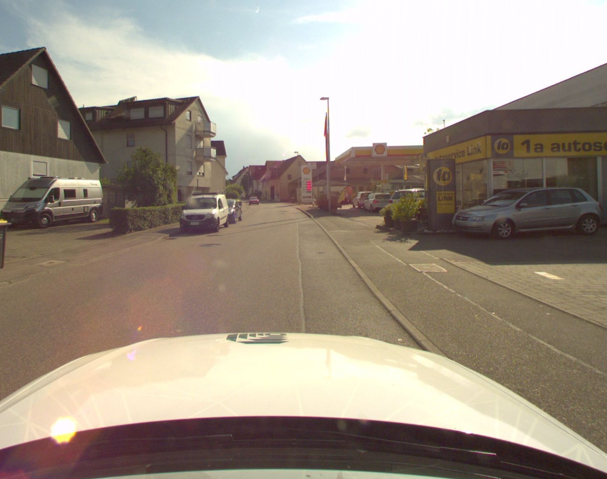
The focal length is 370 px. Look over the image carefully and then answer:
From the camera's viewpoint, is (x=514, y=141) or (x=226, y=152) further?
(x=226, y=152)

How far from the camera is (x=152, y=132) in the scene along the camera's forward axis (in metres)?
33.7

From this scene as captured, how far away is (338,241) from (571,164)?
9.59 meters

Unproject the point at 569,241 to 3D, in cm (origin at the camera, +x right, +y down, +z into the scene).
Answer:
(731, -4, 1160)

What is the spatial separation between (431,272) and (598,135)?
1114cm

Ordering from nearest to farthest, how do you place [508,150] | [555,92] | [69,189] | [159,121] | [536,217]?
[536,217] → [508,150] → [69,189] → [555,92] → [159,121]

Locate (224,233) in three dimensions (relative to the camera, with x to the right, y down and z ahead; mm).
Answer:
(-3659, -290, 16381)

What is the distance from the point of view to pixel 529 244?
1122cm

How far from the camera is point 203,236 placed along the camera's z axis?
14.7m

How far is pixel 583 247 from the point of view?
1043cm

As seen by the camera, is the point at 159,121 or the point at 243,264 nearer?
the point at 243,264

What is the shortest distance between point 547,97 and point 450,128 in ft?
28.5

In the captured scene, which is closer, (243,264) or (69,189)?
(243,264)

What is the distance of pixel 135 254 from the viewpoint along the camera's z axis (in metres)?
10.0

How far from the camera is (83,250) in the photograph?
1021 centimetres

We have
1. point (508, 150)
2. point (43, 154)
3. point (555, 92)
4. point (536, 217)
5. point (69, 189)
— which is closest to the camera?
point (536, 217)

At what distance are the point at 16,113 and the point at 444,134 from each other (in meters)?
22.0

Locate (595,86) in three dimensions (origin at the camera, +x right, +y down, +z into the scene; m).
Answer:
(13.36, -7.15, 18.54)

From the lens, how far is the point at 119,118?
33.6m

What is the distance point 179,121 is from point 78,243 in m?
25.6

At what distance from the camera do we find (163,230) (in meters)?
16.8

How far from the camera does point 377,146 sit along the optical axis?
105ft

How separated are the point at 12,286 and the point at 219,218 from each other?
11240 mm
